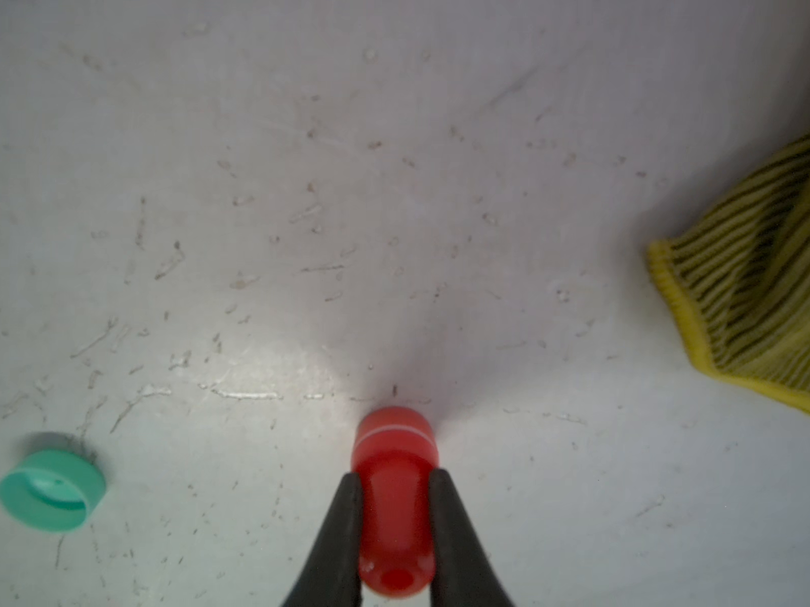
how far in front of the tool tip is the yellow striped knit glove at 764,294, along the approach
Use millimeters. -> 11mm
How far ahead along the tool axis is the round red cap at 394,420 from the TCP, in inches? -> 0.5in
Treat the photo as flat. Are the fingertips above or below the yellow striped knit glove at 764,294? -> below
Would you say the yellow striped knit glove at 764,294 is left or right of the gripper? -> right
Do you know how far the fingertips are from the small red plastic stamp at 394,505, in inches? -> 0.5in
